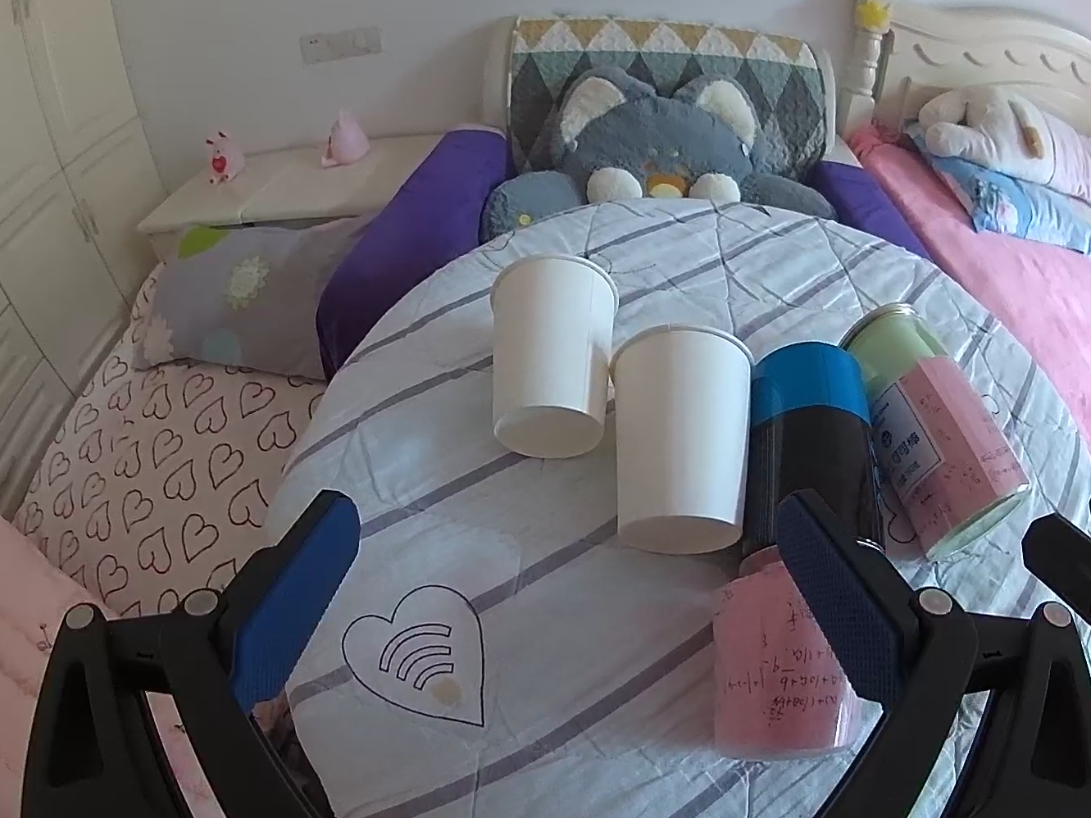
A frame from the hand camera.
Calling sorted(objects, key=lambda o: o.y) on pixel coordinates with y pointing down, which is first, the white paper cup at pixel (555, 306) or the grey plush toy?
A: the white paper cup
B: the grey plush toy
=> B
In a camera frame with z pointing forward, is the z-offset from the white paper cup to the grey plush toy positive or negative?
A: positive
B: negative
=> A
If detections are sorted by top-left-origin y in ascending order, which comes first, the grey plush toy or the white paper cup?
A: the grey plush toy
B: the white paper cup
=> A
